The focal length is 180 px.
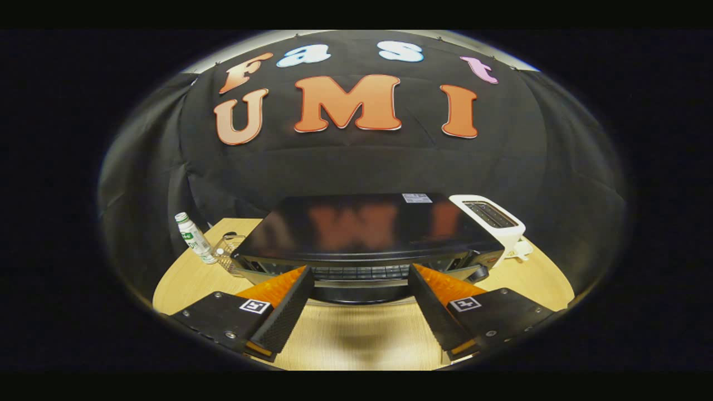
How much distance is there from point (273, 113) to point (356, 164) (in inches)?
15.93

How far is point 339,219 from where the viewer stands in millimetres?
302

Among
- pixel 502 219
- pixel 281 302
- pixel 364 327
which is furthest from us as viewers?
pixel 502 219

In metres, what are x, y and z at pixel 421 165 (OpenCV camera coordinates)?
(0.222, -0.184, 0.641)

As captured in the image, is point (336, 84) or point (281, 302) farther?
point (336, 84)

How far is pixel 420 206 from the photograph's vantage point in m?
0.340

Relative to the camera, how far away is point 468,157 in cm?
61.1

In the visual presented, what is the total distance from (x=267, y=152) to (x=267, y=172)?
0.318 feet

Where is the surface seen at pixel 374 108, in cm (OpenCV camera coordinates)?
(4.1, -38.8, 53.7)

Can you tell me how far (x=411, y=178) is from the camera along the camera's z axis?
0.672 metres

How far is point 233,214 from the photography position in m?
0.811

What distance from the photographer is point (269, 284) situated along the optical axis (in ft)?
0.365

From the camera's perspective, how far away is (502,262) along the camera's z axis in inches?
16.39

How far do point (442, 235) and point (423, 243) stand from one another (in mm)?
38

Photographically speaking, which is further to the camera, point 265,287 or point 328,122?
point 328,122

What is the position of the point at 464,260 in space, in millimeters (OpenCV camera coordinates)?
(141, 84, 213)

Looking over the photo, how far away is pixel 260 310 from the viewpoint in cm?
6.9

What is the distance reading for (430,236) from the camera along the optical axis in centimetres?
24.6

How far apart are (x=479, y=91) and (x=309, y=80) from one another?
64.9cm

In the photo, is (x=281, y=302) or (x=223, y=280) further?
(x=223, y=280)

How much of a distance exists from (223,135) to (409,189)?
867 millimetres

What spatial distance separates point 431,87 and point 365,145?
0.363m

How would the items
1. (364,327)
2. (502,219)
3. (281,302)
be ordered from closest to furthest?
(281,302)
(364,327)
(502,219)
